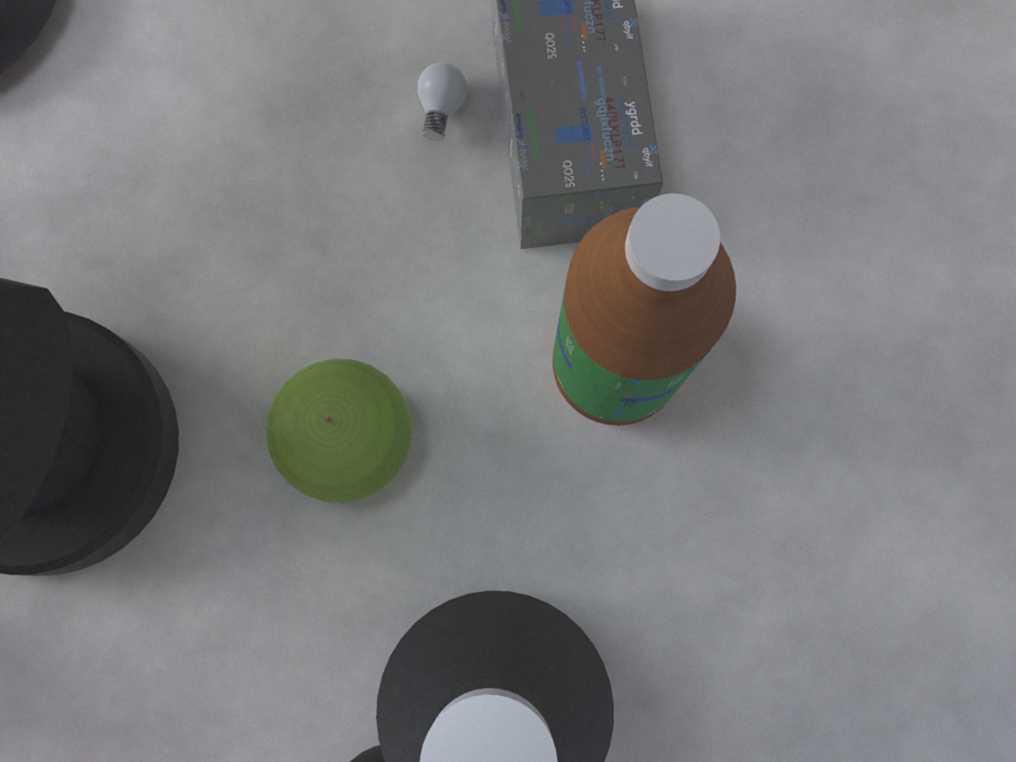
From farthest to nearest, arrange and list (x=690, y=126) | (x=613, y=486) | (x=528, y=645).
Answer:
1. (x=690, y=126)
2. (x=613, y=486)
3. (x=528, y=645)

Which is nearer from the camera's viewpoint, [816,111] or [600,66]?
[600,66]

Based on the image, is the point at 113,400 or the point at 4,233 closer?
the point at 113,400

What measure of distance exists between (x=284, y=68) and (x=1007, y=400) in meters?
0.413

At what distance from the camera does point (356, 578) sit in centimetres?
54.7

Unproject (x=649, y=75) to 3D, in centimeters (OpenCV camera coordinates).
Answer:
(7.6, -16.3, 59.6)

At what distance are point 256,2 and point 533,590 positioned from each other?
34.7 centimetres

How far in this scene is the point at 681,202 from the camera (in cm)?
37.0

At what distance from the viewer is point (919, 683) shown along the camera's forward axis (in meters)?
0.537

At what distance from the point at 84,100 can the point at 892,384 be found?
0.448 m

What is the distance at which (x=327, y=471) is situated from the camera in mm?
500

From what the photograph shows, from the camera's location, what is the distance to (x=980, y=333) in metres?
0.570

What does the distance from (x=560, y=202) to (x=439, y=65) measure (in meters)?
0.114

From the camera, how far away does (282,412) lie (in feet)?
1.658

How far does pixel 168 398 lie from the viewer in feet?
1.811

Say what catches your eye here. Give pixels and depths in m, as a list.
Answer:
- bulb [440,96]: 0.570 m

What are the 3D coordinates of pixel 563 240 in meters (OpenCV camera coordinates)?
(0.028, -0.072, 0.572)

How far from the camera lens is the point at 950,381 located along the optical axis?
565 mm
